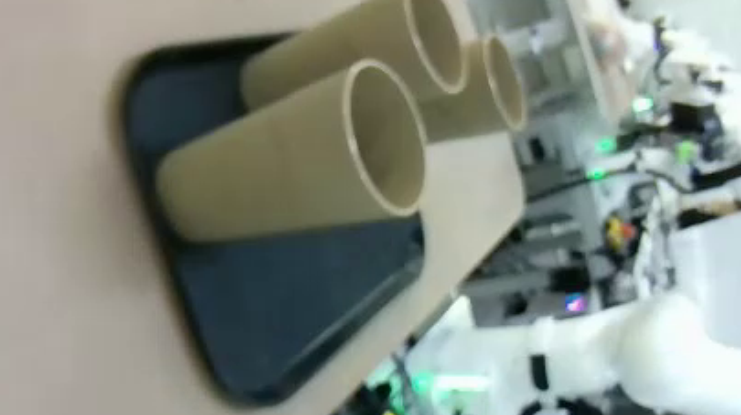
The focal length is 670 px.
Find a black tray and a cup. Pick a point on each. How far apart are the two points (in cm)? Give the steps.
Black tray: pixel (271, 304), depth ≈ 49.0 cm
Cup: pixel (332, 154), depth ≈ 32.7 cm
Offset across the image ≈ 10.2 cm
Depth offset = 49.0 - 32.7 = 16.3 cm
Total distance = sqrt(offset across the image^2 + depth offset^2) = sqrt(10.2^2 + 16.3^2) = 19.2 cm
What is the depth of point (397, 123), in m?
0.389
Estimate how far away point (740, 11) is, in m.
3.534
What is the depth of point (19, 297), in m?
0.332
